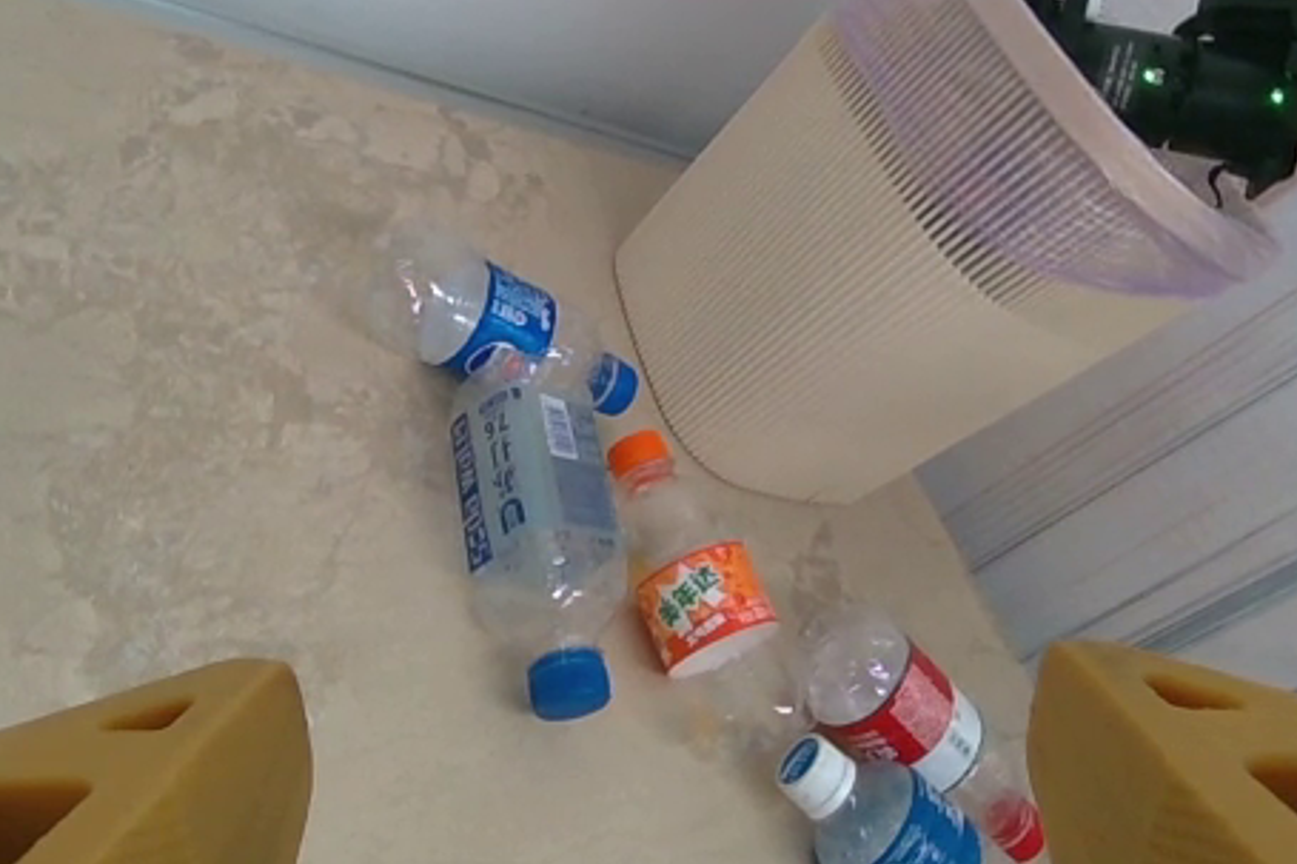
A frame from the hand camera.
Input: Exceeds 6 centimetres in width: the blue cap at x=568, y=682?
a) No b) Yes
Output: a
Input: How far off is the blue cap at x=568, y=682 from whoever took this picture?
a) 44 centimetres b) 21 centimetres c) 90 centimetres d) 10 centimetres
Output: a
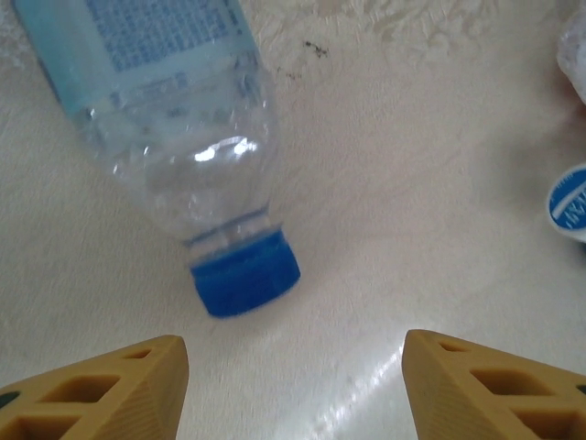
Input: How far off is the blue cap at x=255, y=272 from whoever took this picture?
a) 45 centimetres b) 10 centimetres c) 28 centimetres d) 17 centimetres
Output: b
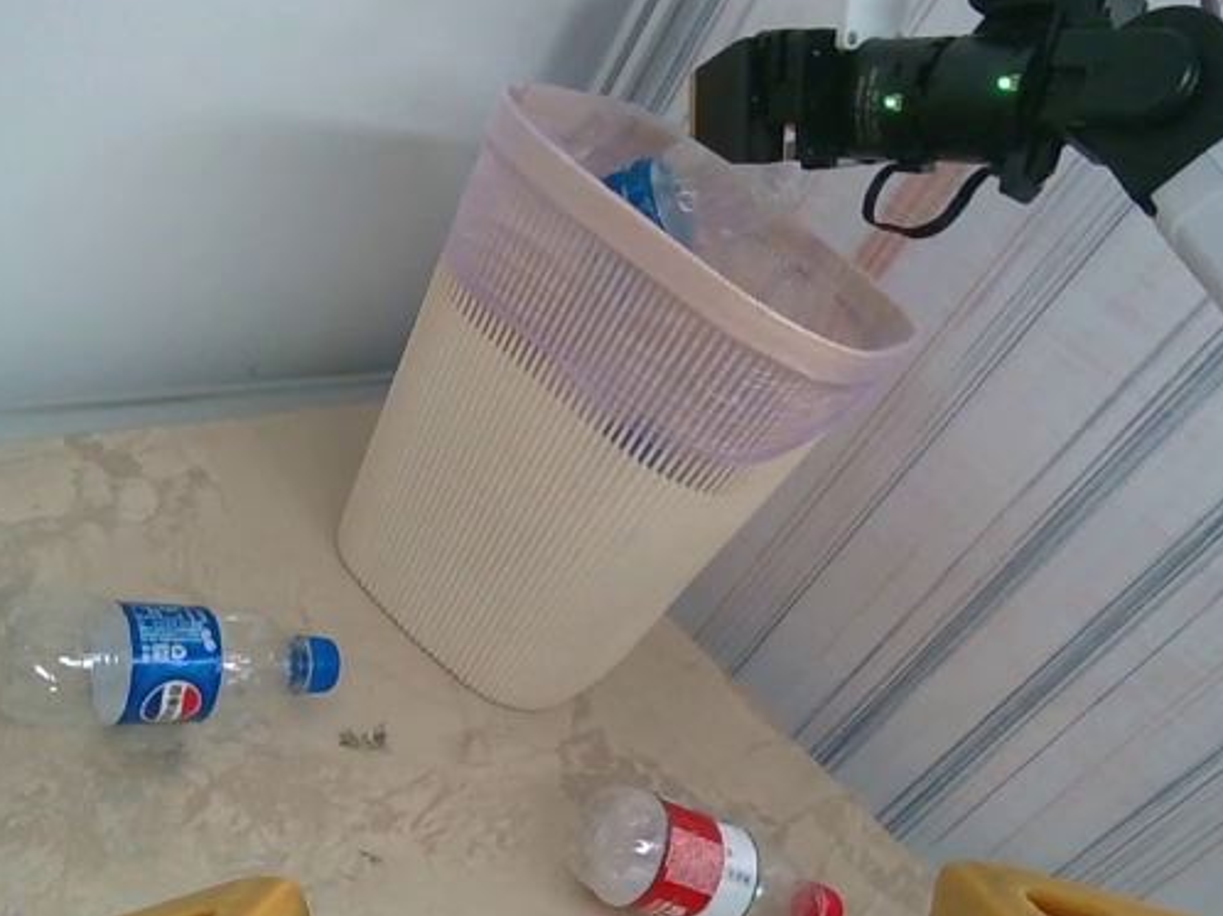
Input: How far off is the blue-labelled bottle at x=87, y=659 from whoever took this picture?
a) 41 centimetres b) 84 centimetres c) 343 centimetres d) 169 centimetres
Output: a
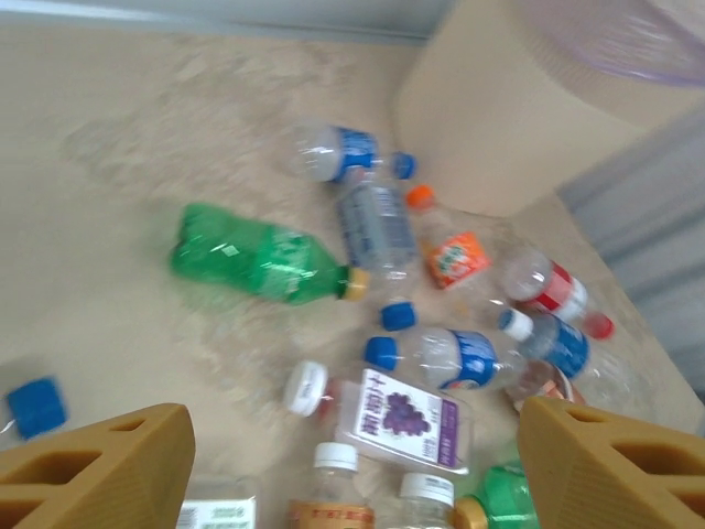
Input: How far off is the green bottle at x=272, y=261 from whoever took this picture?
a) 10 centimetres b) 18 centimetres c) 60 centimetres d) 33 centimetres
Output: d
